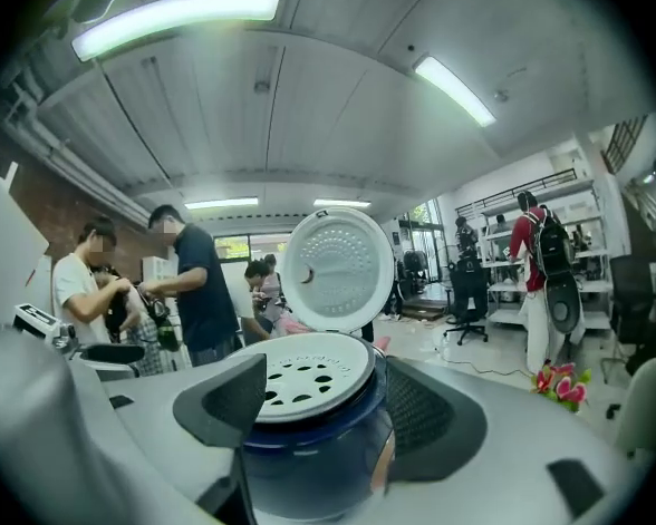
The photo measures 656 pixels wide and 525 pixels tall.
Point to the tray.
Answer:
[300, 379]

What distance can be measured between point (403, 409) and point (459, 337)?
111.91 inches

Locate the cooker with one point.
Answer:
[312,463]

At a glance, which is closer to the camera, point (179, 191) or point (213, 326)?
point (213, 326)

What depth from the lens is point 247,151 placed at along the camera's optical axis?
181.4 centimetres

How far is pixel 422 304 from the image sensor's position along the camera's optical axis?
3.414 metres

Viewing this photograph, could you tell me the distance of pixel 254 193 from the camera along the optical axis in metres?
2.674

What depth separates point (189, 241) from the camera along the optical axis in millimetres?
710

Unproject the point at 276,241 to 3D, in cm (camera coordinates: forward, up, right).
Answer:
(410.0, 53.7, -129.5)

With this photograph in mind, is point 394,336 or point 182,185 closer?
point 182,185

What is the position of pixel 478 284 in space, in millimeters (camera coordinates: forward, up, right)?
(1701, -254, 1882)

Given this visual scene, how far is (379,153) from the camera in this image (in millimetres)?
2220

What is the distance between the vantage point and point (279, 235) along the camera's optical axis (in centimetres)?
411.9

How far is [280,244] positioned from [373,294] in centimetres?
407.8

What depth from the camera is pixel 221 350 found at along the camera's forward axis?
75.5cm

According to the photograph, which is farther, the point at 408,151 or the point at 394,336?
the point at 394,336

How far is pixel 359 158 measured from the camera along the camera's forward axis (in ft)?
7.630

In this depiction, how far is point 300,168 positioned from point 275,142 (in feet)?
2.217

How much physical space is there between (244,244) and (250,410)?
4.305 metres
